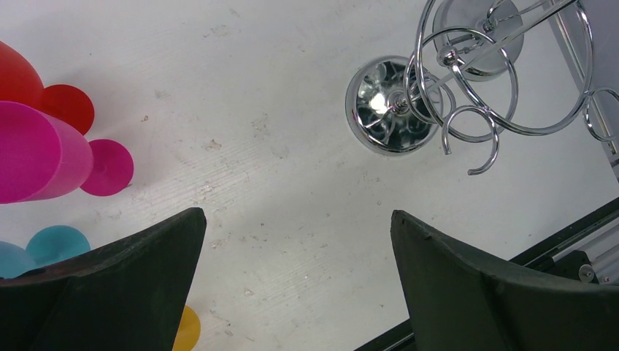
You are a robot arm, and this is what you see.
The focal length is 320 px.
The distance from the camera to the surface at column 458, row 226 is forty-nine centimetres.
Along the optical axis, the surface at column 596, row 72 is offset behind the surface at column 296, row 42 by eight centimetres.
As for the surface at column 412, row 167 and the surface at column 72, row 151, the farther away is the surface at column 412, row 167.
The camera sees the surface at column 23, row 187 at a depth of twenty-five centimetres.
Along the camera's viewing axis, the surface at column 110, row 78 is forty-one centimetres out.
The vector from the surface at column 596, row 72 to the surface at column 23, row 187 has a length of eighty centimetres.
